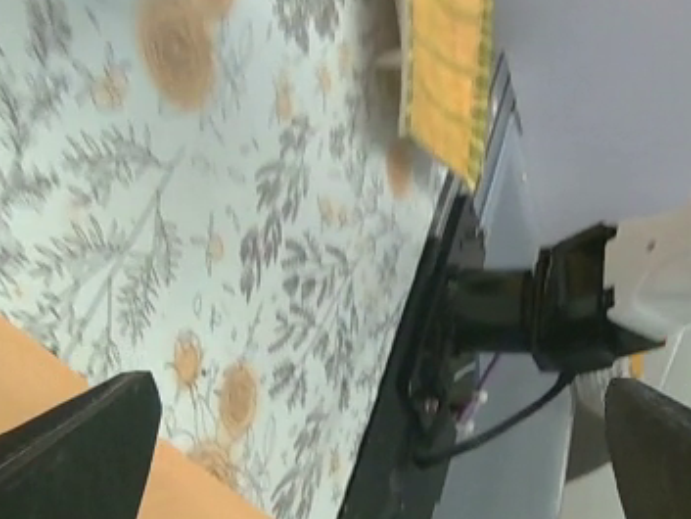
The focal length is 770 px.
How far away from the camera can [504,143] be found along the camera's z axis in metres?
0.722

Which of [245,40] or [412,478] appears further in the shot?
[412,478]

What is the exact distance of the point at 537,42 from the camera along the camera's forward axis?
70.3cm

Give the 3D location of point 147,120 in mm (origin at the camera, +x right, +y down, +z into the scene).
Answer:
(-70, -49, 279)

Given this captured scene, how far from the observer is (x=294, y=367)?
36.4 cm

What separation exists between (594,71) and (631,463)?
0.641 meters

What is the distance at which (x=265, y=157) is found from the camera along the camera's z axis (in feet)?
1.148

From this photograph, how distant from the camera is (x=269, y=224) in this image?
34.9cm

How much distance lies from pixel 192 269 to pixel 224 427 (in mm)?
67

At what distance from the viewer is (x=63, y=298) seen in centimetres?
24.0

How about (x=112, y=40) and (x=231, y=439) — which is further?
(x=231, y=439)

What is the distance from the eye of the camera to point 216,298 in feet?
1.018

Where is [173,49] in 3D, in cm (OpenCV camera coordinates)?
(-6.4, -7.8, 29.3)

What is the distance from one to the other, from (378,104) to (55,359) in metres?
0.284

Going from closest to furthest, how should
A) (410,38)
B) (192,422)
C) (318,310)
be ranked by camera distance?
1. (192,422)
2. (318,310)
3. (410,38)

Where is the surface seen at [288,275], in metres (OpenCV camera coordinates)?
(-0.026, 0.008, 0.364)

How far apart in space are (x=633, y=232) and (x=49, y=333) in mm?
349

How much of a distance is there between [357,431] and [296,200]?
13.7 centimetres

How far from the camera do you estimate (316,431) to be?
380mm

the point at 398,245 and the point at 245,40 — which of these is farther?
the point at 398,245

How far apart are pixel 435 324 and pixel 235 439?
232mm

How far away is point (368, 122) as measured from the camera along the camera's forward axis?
0.453 m

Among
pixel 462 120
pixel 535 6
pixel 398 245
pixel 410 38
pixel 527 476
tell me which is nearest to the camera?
pixel 410 38
